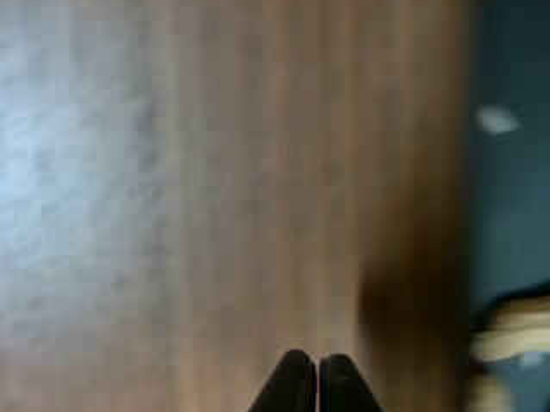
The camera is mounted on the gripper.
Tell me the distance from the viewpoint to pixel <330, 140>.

10.6 cm or so.

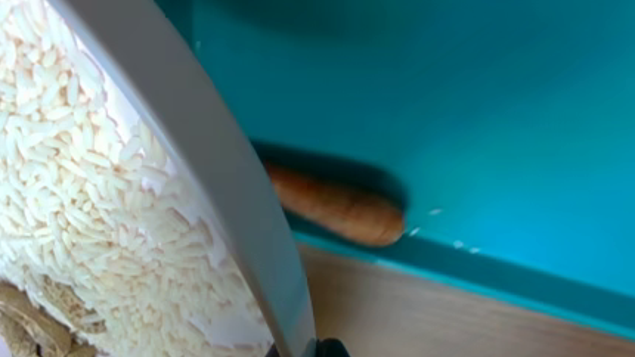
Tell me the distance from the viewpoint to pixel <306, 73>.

25.6 cm or so.

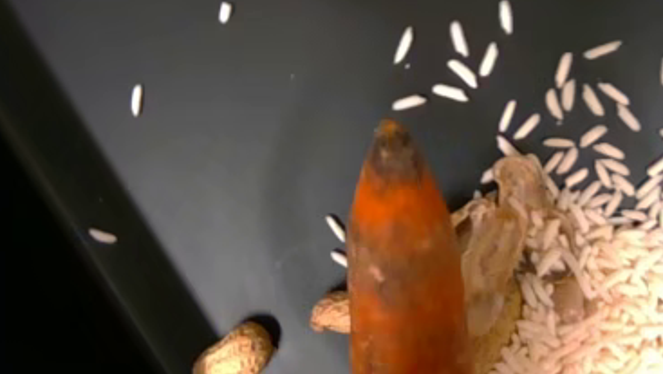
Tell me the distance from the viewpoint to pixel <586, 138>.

11.6 cm or so.

